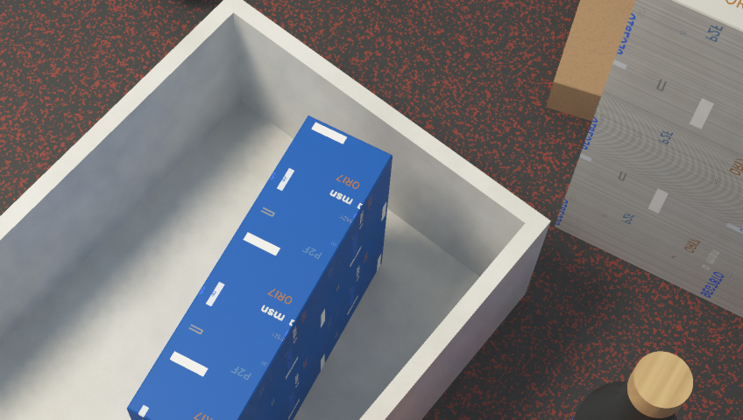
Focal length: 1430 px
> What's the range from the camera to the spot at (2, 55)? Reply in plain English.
The camera's distance to the spot at (2, 55) comes out to 41.4 in.
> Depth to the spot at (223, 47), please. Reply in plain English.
The distance between the lens and the spot at (223, 47) is 37.6 in.
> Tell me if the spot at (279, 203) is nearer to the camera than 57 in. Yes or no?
yes
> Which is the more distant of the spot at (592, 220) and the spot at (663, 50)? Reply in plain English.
From the camera's viewpoint, the farther of the spot at (592, 220) and the spot at (663, 50) is the spot at (592, 220).
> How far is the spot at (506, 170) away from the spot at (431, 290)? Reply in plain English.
distance from the spot at (506, 170) to the spot at (431, 290) is roughly 4.3 in
